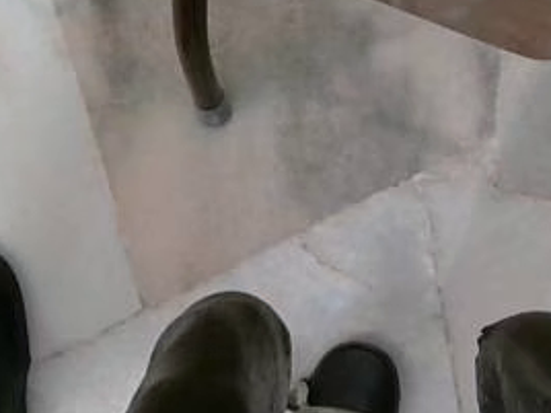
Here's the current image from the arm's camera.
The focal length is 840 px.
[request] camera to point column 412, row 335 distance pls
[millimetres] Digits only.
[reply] 623
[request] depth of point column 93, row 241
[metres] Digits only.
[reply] 0.66
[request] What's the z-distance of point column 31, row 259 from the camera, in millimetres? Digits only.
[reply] 671
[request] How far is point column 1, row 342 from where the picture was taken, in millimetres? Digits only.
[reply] 643
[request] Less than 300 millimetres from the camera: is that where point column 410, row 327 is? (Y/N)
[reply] N
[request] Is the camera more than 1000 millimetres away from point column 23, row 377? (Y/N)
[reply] N
